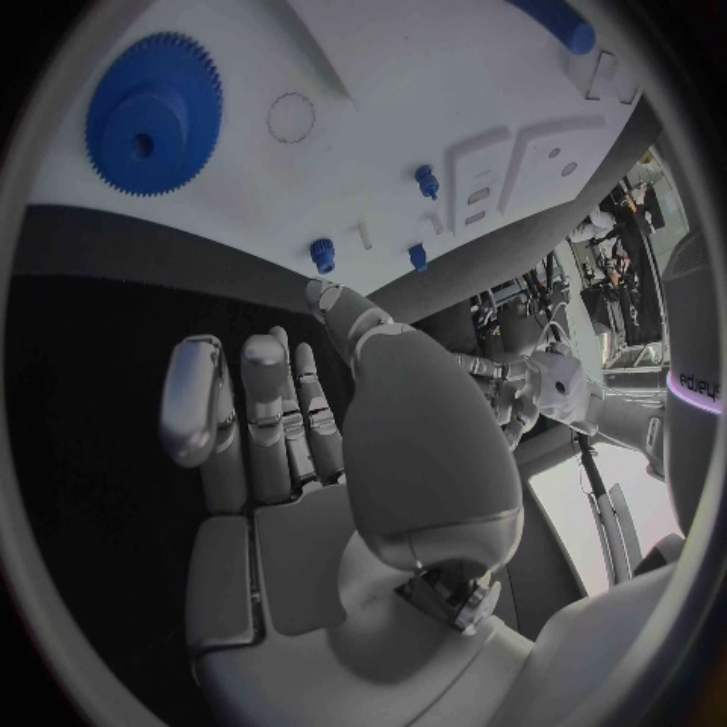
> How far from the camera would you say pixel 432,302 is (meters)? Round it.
around 0.52 meters
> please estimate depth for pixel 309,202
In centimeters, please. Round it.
around 12 centimeters
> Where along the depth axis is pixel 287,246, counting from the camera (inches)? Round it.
around 6 inches
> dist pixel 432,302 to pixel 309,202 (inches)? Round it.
around 19 inches
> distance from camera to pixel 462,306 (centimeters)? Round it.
around 125 centimeters
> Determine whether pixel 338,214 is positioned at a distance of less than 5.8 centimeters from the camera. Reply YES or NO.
NO
